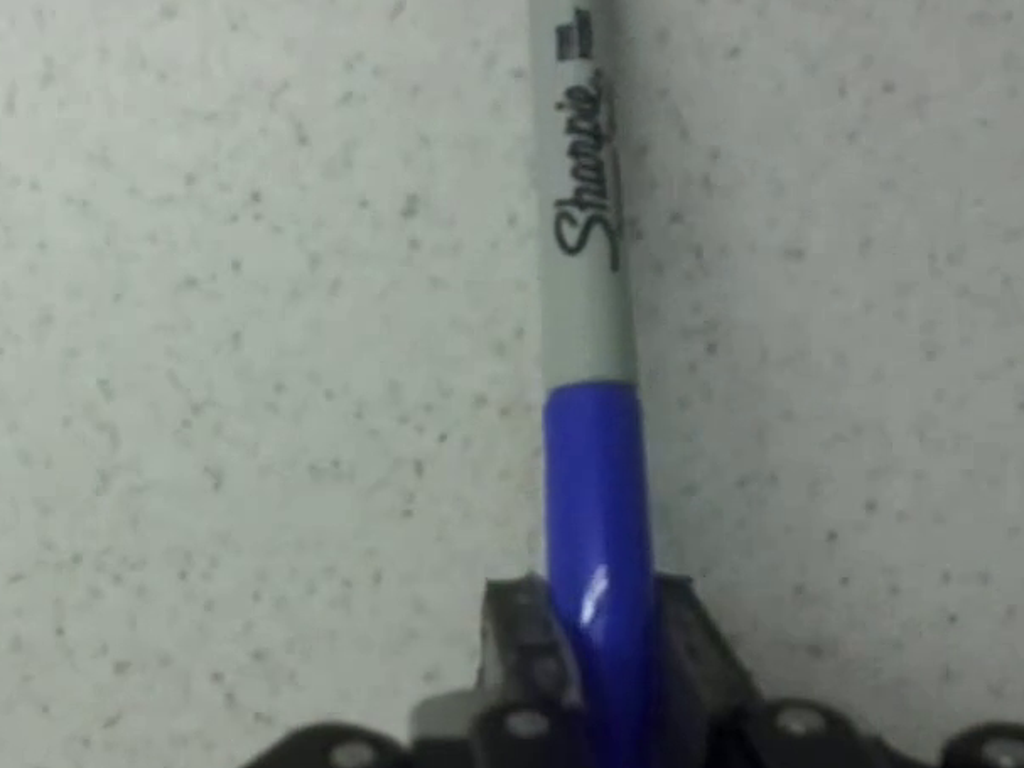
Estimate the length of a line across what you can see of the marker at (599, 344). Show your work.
Physical span ≈ 1.2 cm
Endpoints: (542, 349), (633, 342)
Span in the image = √((633 − 542)² + (349 − 342)²) = 91 px
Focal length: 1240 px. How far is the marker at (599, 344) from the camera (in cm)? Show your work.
Depth = focal length × physical span / span in the image = 1240 × 1.2 / 91 = 16.4 cm
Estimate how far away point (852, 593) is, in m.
0.190
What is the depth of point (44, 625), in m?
0.202
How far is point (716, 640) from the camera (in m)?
0.152
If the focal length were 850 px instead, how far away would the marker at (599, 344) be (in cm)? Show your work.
Depth = focal length × physical span / span in the image = 850 × 1.2 / 91 = 11.2 cm
